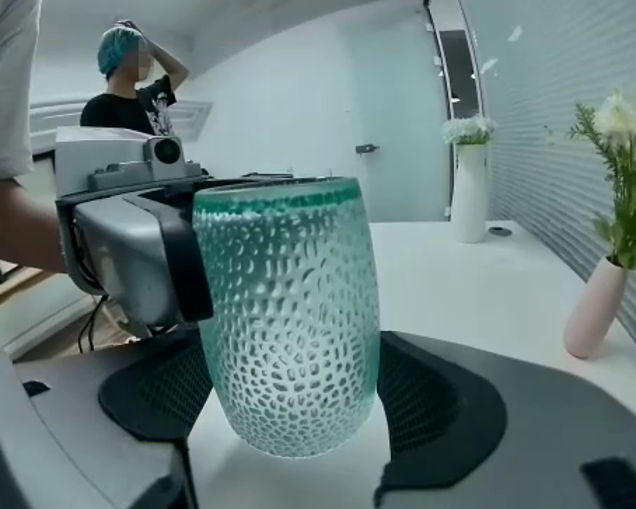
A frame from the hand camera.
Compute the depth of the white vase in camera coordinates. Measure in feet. 1.5 ft.
